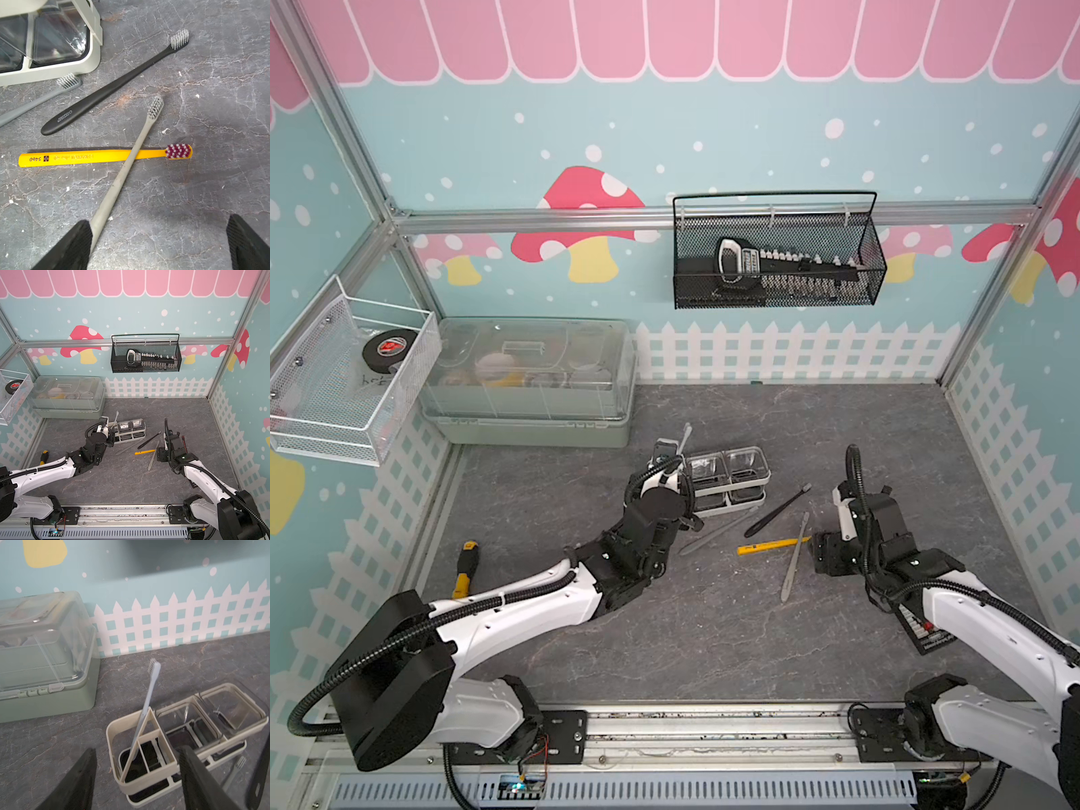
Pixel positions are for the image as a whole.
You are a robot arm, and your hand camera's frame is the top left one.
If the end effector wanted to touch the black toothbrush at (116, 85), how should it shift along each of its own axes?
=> 45mm left, 46mm up and 130mm forward in the gripper frame.
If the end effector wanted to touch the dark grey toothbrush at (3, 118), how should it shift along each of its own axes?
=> 175mm left, 13mm up and 122mm forward in the gripper frame.
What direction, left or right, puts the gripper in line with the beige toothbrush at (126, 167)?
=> Confirmed: left.
